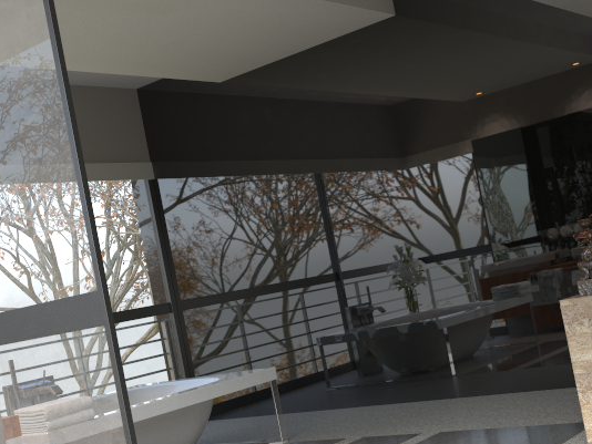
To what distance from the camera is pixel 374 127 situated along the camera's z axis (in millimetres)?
7336

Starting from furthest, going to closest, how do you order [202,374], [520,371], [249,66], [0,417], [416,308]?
[202,374] > [249,66] > [416,308] > [520,371] > [0,417]

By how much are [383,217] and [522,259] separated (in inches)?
44.0

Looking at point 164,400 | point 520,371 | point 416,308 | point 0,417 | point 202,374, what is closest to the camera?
point 0,417

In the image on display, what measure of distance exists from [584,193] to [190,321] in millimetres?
3629

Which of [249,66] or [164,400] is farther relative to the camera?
[249,66]

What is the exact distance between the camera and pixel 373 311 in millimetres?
7431

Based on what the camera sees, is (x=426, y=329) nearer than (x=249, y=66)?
Yes

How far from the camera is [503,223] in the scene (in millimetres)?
6785

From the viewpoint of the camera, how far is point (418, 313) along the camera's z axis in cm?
720

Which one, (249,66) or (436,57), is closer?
(436,57)

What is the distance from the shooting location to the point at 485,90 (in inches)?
268

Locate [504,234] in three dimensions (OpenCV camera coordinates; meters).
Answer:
(1.42, 0.09, 6.78)

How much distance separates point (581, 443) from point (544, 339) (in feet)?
6.41

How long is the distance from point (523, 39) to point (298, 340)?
2.88 meters

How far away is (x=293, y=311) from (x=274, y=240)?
592 mm

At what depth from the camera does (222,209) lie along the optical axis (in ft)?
27.0

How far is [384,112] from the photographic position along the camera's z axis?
7.28 meters

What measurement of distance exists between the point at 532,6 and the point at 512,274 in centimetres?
177

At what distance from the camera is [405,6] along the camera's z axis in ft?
23.4

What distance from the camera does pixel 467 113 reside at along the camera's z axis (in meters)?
6.90

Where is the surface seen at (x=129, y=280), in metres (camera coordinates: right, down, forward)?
(-4.07, 1.43, 23.78)

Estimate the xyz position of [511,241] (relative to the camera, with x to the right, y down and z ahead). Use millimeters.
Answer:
(1460, 139, 6757)
